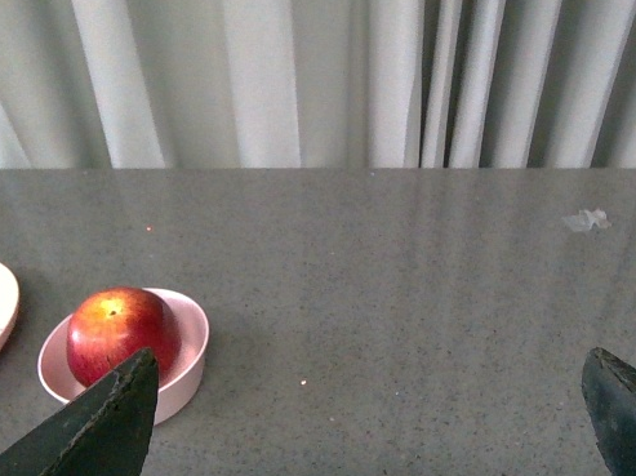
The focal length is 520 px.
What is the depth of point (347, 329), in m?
0.452
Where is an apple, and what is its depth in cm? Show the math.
Position in the image: (119, 321)
Edge pixels: (67, 339), (176, 330)
Size in the image = √((176 - 67)² + (339 - 330)²) = 109 px
True size ≈ 7.3 cm
Distance = focal length × true size / size in the image = 520 × 7.3 / 109 = 34.8 cm
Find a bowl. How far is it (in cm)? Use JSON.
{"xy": [177, 388], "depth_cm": 36.4}
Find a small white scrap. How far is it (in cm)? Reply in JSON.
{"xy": [581, 222], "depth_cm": 60.7}
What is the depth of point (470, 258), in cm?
54.5
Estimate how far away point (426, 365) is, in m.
0.416
